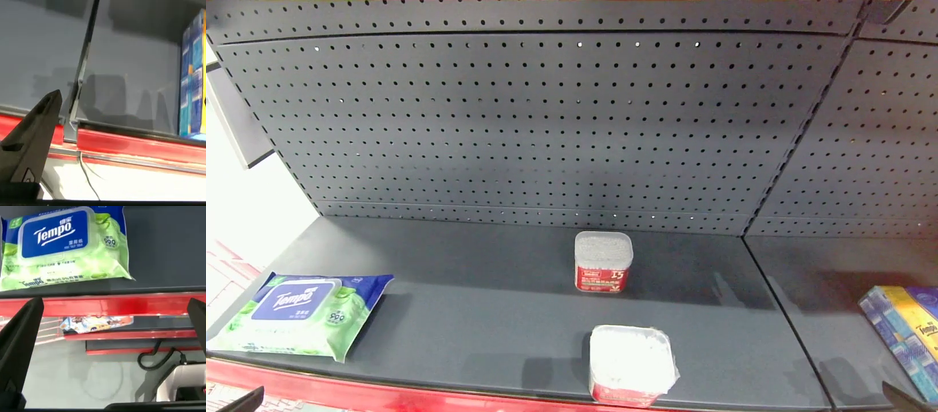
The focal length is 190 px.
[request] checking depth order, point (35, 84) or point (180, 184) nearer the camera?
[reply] point (35, 84)
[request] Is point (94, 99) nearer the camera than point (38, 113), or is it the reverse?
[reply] point (38, 113)
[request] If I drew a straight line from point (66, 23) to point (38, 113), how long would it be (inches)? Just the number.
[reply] 7.0
